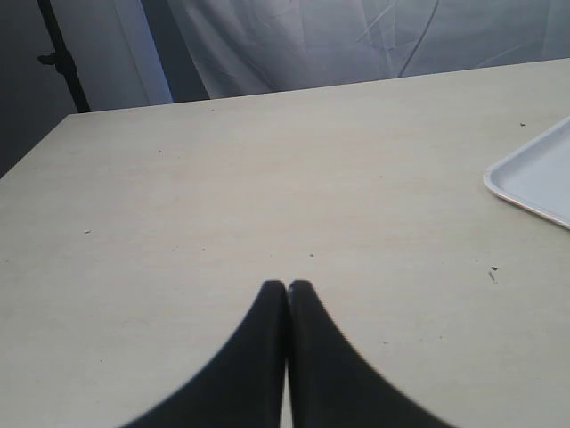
Distance (the surface at (150, 214), the surface at (113, 321)):
13.5 cm.
camera depth of the surface at (272, 76):
86.9 cm.
the surface at (461, 292) camera range:
31.8 cm.
camera-to-surface at (113, 321) distance:
34.3 cm.
lens-to-surface at (150, 214) distance:
45.4 cm.
the surface at (232, 376) depth:
7.2 cm.
